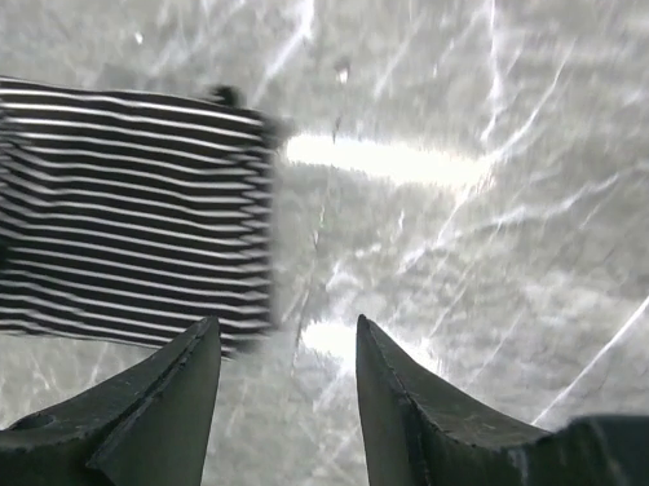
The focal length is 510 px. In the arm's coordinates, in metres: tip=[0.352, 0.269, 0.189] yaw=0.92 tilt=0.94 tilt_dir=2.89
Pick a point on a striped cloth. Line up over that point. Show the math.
Striped cloth: pixel (128, 199)
Where the gripper would land: (434, 290)
Gap right in the picture ≈ -0.220 m
Gap up in the picture ≈ 0.061 m
Picture right, in the arm's axes = (cos(yaw), sin(yaw)) = (cos(0.92), sin(0.92)) = (0.606, 0.796)
Picture up, in the arm's axes = (-sin(yaw), cos(yaw)) = (-0.796, 0.606)
Move = gap right * picture right + gap up * picture up = -0.220 * (0.606, 0.796) + 0.061 * (-0.796, 0.606) = (-0.182, -0.138) m
Target = tip + move = (0.352, 0.269) + (-0.182, -0.138) = (0.170, 0.131) m
Length of the move = sqrt((-0.182)^2 + (-0.138)^2) = 0.228 m
Lined up to begin with (within 0.02 m)? 0.228 >= 0.02, so no
